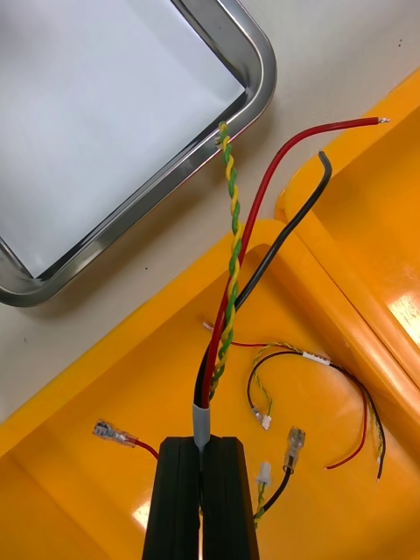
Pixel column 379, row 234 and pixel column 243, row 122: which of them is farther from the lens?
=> Pixel column 379, row 234.
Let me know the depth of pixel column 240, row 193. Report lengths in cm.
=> 26.4 cm.
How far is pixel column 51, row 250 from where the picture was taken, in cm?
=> 26.7 cm.
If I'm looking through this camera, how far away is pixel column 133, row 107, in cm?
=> 25.3 cm.
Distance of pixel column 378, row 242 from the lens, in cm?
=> 26.5 cm.
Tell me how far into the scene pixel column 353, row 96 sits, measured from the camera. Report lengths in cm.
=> 25.5 cm.
